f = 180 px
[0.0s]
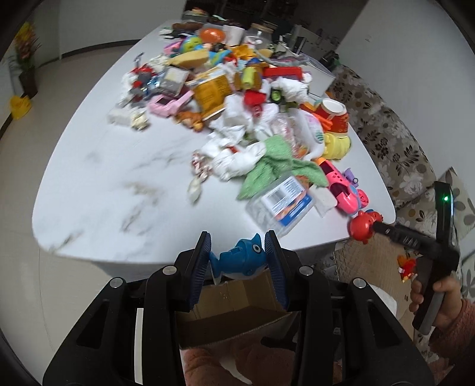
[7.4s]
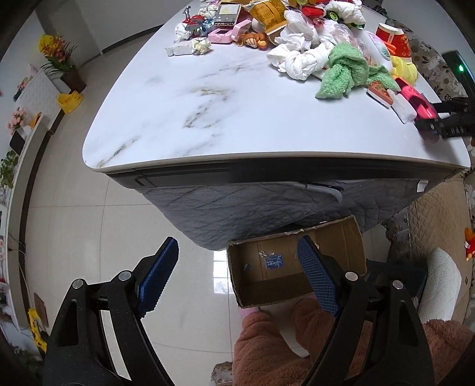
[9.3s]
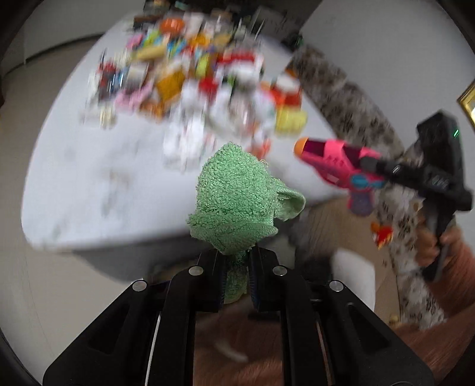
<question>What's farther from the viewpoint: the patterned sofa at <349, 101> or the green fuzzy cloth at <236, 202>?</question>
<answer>the patterned sofa</answer>
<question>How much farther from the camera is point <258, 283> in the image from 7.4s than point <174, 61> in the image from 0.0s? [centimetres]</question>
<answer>48.7 cm</answer>
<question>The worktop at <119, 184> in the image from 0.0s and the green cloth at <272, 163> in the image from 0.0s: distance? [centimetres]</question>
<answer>about 20.4 cm</answer>
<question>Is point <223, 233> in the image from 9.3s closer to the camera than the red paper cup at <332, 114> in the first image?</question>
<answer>yes</answer>
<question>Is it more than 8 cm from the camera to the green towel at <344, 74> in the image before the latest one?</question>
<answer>yes</answer>
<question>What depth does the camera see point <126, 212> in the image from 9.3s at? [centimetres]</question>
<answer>about 20.2 cm</answer>
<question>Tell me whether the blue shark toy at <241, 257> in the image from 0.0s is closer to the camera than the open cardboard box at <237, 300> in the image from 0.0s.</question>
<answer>yes</answer>
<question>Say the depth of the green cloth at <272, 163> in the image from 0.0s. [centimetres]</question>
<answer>about 23.6 cm</answer>
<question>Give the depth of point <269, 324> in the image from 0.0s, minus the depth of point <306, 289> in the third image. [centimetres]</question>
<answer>41.1 cm</answer>
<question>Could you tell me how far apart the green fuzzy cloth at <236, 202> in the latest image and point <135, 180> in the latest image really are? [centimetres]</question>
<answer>about 19.7 cm</answer>
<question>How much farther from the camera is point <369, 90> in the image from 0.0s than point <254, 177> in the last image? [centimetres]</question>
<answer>108.4 cm</answer>
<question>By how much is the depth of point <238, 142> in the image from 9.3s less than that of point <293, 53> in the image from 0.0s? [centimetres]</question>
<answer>13.9 cm</answer>
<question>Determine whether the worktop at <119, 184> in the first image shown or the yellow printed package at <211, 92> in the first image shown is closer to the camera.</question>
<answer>the worktop</answer>
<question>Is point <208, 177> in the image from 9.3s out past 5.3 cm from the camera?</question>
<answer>yes</answer>
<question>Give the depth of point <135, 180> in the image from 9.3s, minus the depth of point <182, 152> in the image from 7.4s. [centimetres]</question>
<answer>6.5 cm</answer>
